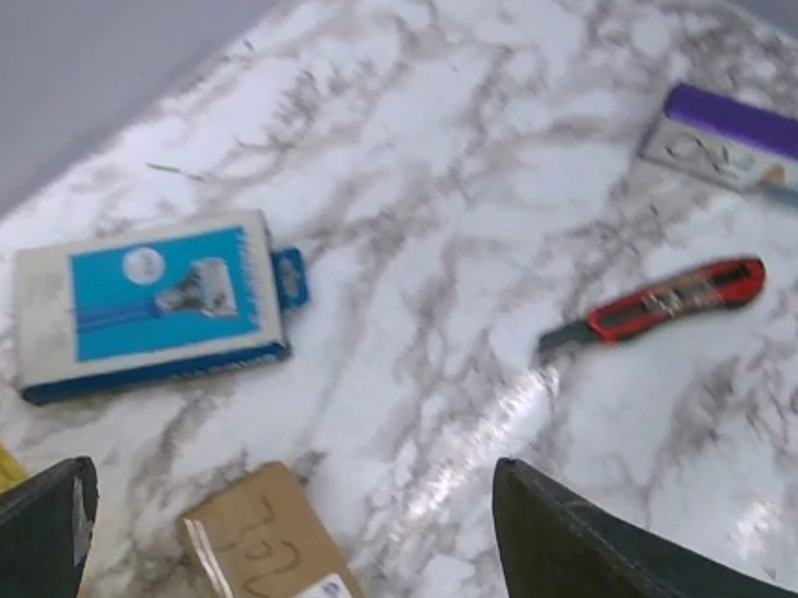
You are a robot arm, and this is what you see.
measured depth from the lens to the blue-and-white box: 0.53 metres
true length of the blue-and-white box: 0.21 metres
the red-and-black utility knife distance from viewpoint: 0.53 metres
